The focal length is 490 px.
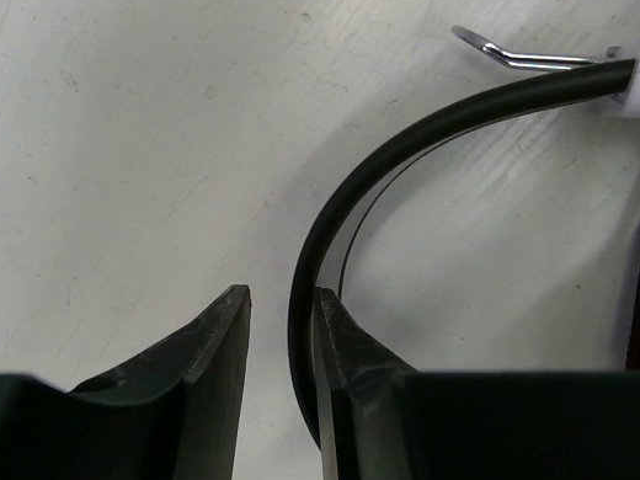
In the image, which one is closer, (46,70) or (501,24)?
(501,24)

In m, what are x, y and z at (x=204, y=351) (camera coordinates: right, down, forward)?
(-0.023, 0.022, 0.093)

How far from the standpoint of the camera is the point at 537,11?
0.476ft

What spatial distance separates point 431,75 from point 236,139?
69 mm

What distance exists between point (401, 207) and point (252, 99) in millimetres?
64

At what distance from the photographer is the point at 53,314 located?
0.708 ft

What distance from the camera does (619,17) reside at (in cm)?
14.3

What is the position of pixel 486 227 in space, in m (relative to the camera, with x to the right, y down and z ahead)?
(0.058, -0.004, 0.171)

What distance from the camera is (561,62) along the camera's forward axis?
5.75 inches

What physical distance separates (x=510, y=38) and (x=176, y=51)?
10.8cm

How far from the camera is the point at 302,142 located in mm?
170

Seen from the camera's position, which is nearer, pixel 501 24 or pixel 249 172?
pixel 501 24

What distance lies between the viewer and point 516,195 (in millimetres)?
166

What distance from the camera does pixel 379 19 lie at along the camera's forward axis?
0.152 meters

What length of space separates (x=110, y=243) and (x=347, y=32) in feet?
0.409

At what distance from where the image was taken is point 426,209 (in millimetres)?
172

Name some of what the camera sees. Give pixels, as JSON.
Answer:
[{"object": "cable", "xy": [411, 138]}]
